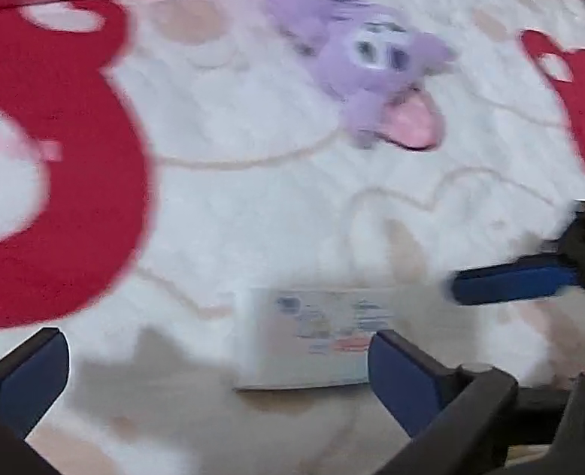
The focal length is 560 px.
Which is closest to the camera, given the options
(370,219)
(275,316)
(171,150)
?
(275,316)

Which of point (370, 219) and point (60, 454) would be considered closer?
point (60, 454)

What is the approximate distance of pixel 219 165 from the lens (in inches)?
10.66

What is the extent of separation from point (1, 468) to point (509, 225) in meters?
0.332

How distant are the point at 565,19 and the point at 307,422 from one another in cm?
49.2

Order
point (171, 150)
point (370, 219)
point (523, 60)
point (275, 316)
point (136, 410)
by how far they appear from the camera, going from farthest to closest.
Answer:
point (523, 60)
point (370, 219)
point (171, 150)
point (275, 316)
point (136, 410)

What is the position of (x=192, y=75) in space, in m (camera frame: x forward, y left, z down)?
(0.285, 0.052, -0.086)

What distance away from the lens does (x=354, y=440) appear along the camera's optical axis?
0.777 feet

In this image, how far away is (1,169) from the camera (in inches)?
8.59

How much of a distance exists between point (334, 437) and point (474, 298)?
0.283 ft

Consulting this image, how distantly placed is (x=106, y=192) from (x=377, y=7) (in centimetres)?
20.1

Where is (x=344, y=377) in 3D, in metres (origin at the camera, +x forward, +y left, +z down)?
(0.237, -0.023, 0.060)

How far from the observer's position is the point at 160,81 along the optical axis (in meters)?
0.275

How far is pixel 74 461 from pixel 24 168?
4.97 inches

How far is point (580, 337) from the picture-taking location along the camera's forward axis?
0.331m

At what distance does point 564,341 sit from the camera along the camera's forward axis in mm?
323

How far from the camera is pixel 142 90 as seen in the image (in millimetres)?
268

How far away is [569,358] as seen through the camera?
31.9 centimetres

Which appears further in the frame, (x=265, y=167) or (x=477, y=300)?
(x=265, y=167)

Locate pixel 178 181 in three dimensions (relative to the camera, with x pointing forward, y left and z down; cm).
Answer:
(25.8, 5.3, -2.6)

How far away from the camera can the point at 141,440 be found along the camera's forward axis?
0.199 m

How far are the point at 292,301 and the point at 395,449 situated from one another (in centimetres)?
8.6

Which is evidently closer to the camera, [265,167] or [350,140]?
[265,167]
